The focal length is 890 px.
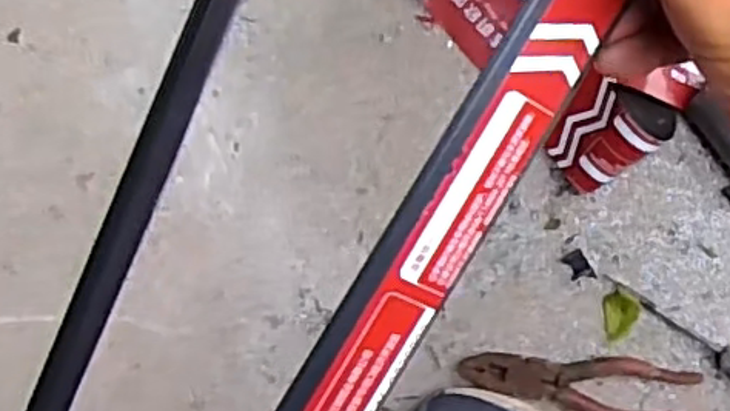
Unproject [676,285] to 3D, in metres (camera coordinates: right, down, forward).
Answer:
(0.228, 0.059, 0.627)

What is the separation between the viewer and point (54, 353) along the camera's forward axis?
0.783 m

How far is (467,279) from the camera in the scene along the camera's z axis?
0.668 m

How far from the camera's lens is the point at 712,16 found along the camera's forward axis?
0.230m

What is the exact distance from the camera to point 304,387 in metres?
0.310

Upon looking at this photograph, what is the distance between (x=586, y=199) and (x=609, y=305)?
80 mm

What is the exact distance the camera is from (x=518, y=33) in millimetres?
281

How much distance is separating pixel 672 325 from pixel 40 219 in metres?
0.508

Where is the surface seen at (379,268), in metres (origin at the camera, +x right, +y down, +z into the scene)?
(0.006, 0.021, 0.298)

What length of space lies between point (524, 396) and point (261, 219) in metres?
0.251

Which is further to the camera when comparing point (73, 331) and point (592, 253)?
point (73, 331)

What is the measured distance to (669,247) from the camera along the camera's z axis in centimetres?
62.8

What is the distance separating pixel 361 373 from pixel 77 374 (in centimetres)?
53.0

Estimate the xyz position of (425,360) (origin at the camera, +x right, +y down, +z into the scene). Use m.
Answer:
(0.048, 0.118, 0.683)

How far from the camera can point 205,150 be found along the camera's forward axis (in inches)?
29.18

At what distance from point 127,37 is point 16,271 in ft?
0.690

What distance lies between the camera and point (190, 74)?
2.426 feet

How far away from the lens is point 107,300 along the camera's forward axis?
772 mm

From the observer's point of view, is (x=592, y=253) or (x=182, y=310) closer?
(x=592, y=253)

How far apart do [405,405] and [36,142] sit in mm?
367
